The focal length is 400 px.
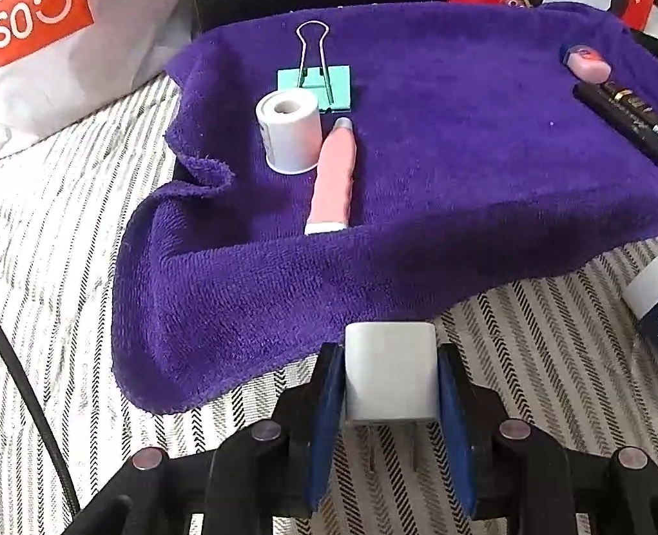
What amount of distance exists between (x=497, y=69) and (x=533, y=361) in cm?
20.6

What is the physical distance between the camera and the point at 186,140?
15.3 cm

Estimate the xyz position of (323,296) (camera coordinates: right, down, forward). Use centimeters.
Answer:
(-0.2, 0.9, 12.4)

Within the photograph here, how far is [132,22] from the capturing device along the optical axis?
0.721 ft

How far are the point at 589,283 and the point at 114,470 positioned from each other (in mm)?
202

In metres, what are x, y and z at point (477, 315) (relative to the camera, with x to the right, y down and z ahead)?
(0.055, 0.018, 0.138)

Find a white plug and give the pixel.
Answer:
(389, 370)

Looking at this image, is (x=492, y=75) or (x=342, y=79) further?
(x=492, y=75)

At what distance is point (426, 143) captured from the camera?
188 millimetres

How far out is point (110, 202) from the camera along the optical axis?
0.195 m

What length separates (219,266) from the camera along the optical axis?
0.379 ft

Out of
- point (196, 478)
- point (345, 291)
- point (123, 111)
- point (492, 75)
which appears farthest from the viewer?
point (123, 111)

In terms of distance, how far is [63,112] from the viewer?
0.237 metres

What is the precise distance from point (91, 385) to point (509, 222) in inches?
6.69

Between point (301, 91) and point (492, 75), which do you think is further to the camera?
point (492, 75)

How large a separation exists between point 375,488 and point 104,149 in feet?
0.825

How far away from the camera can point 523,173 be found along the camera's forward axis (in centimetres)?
17.2

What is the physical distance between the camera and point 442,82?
22.1cm
